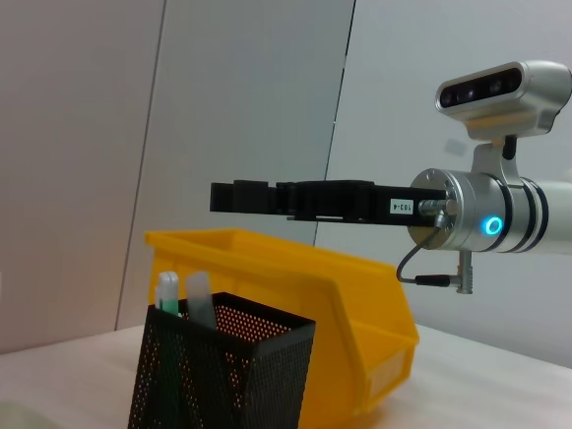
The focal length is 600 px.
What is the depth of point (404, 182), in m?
0.923
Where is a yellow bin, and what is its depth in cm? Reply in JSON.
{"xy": [366, 335], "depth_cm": 56.4}
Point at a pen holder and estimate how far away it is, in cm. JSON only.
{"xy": [234, 375], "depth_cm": 30.7}
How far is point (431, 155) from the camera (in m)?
0.905
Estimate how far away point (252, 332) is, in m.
0.383
